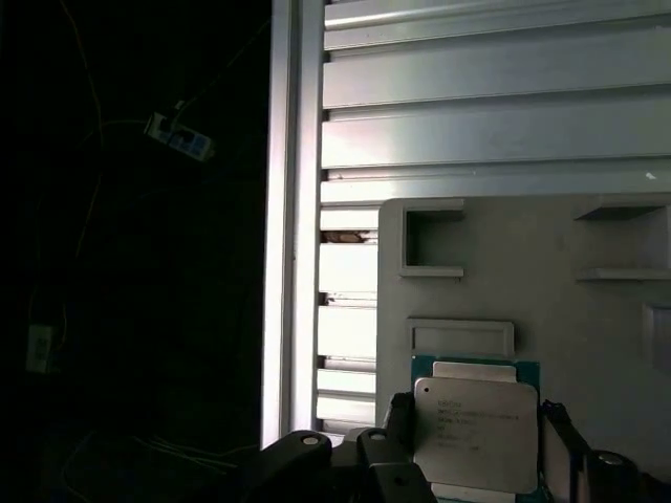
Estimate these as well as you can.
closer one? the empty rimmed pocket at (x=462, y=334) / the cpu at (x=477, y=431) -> The cpu.
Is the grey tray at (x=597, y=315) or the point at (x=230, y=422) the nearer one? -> The grey tray at (x=597, y=315).
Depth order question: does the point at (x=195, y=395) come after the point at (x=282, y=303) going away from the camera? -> Yes.
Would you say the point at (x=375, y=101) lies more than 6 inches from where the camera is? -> Yes.
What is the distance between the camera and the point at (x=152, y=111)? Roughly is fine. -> Approx. 48 inches.
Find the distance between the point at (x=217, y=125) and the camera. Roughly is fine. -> Approx. 46 inches.
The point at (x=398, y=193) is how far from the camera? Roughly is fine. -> Approx. 10 inches.
